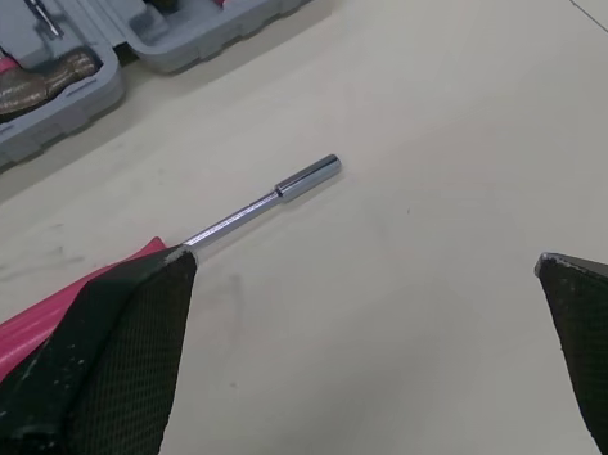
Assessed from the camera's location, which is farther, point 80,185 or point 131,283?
point 80,185

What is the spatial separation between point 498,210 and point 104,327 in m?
0.209

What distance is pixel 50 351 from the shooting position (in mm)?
63

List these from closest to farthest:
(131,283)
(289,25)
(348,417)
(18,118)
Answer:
(131,283), (348,417), (18,118), (289,25)

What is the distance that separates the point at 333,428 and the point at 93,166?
6.51 inches

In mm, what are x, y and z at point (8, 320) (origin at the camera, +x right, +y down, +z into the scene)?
(-119, 38, 206)

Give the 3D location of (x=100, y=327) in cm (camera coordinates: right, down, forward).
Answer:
(-2.6, 1.3, 6.6)

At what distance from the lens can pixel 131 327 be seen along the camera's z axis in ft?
0.230

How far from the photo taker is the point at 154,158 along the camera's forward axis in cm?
24.8

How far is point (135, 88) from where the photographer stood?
262 mm

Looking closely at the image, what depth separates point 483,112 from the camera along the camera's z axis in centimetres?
25.6

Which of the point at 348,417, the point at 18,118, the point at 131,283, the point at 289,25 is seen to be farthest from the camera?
the point at 289,25

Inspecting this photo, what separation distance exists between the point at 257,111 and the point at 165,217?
0.233 ft

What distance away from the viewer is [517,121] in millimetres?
254

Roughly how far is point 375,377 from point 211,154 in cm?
13.0

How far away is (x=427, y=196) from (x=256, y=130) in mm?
91

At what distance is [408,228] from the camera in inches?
9.19

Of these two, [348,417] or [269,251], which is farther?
[269,251]

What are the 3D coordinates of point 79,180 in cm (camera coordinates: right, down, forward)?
(-10.7, -2.2, 24.4)

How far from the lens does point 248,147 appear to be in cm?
24.9

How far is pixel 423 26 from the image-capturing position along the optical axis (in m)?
0.276

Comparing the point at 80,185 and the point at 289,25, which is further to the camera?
the point at 289,25

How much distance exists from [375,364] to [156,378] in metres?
0.147
